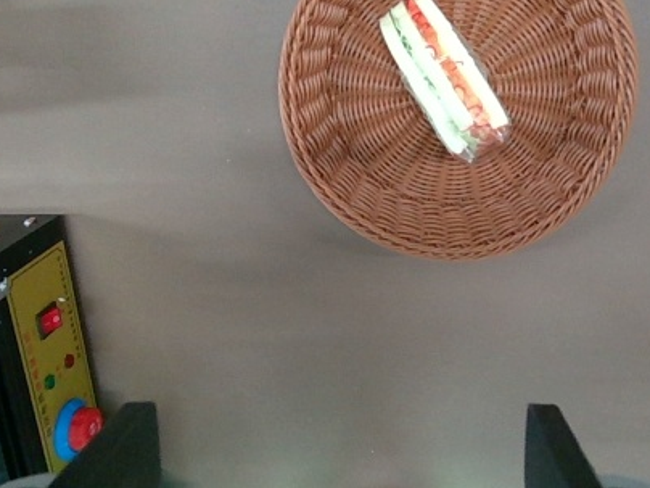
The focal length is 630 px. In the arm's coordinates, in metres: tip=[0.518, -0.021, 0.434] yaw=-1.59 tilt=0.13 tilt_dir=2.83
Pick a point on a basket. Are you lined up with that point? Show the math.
Basket: pixel (341, 140)
Where the gripper would land: (395, 136)
Gap right in the image ≈ -0.048 m
Gap up in the image ≈ -0.004 m
Image right, in the arm's axes = (cos(yaw), sin(yaw)) = (cos(-1.59), sin(-1.59)) = (-0.019, -1.000)
Image up, in the arm's axes = (-sin(yaw), cos(yaw)) = (1.000, -0.019)
Move = gap right × image right + gap up × image up = -0.048 × (-0.019, -1.000) + (-0.004) × (1.000, -0.019) = (-0.003, 0.048) m
New position = tip + move = (0.518, -0.021) + (-0.003, 0.048) = (0.515, 0.027) m
Distance to move = √((-0.003)² + 0.048²) = 0.048 m
Lined up (within 0.02 m)? 0.048 ≥ 0.02, so no
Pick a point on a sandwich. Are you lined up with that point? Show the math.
Sandwich: pixel (441, 74)
Where the gripper would land: (395, 136)
Gap right in the image ≈ 0.038 m
Gap up in the image ≈ 0.061 m
Image right, in the arm's axes = (cos(yaw), sin(yaw)) = (cos(-1.59), sin(-1.59)) = (-0.019, -1.000)
Image up, in the arm's axes = (-sin(yaw), cos(yaw)) = (1.000, -0.019)
Move = gap right × image right + gap up × image up = 0.038 × (-0.019, -1.000) + 0.061 × (1.000, -0.019) = (0.060, -0.039) m
New position = tip + move = (0.518, -0.021) + (0.060, -0.039) = (0.578, -0.060) m
Distance to move = √(0.060² + (-0.039)²) = 0.072 m
Lined up (within 0.02 m)? 0.072 ≥ 0.02, so no
